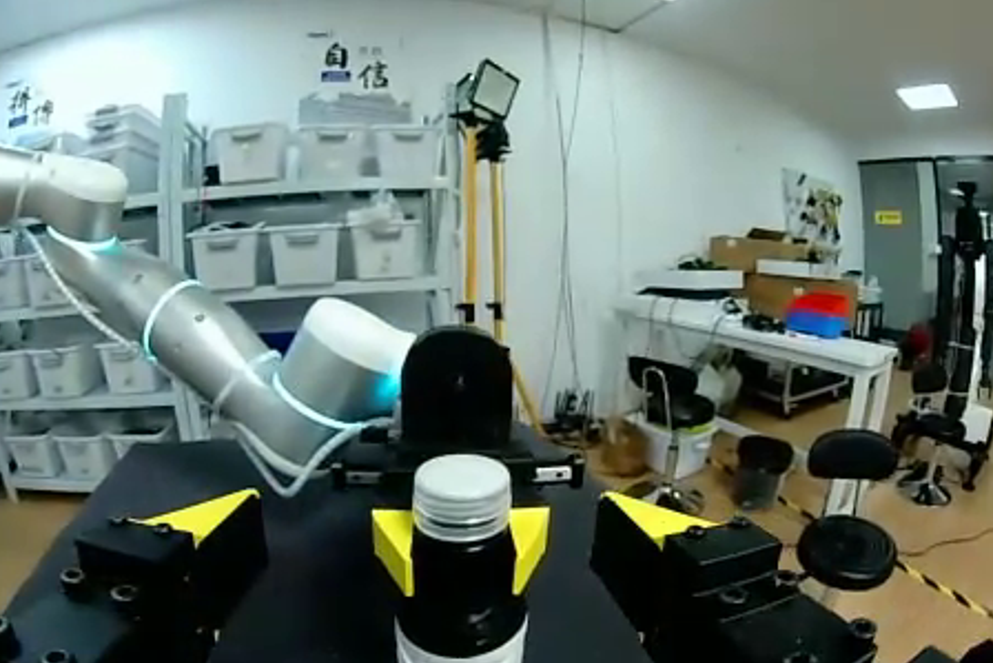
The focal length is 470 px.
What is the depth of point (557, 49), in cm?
224.2
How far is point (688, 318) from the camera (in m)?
1.92
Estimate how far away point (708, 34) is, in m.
2.09
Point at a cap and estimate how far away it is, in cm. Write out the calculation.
Pixel: (462, 488)
Opposite edges: (413, 498), (510, 498)
Size in pixels = 510 − 413 = 97 px
Actual size ≈ 3.9 cm
Distance = focal length × actual size / size in pixels = 470 × 3.9 / 97 = 18.9 cm
